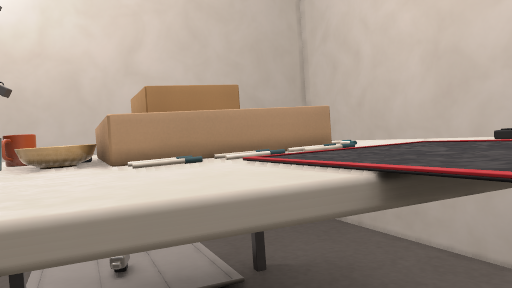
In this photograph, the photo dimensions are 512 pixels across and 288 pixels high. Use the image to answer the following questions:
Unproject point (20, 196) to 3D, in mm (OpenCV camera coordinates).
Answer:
(-240, 54, 414)

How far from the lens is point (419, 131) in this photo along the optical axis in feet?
8.586

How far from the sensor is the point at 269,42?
12.250 feet

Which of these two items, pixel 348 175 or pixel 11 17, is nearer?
pixel 348 175

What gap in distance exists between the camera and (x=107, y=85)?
3.173m

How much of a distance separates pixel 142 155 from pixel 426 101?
215.3cm

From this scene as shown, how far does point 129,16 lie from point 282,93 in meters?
1.475

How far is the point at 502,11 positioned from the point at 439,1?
0.419 meters

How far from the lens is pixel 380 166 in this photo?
40.0 cm

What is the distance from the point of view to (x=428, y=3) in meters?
2.478

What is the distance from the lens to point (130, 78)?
3.243m

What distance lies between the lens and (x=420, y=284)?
1.988 meters

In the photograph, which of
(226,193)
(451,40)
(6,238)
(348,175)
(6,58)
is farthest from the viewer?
(6,58)

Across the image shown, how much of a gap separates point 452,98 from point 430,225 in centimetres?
81.7

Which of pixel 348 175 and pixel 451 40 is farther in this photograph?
pixel 451 40

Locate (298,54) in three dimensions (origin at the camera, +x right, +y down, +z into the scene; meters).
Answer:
(0.404, -0.850, 3.854)

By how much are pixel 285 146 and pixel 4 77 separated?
2706 millimetres

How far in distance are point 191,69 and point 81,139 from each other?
1.045 meters

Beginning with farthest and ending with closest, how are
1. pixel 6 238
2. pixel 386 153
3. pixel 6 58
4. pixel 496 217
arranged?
pixel 6 58
pixel 496 217
pixel 386 153
pixel 6 238

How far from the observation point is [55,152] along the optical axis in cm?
91.1

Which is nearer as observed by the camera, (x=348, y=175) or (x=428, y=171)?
(x=428, y=171)

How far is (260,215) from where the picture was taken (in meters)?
0.350

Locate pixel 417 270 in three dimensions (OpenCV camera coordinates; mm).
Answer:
(868, 680, 2180)
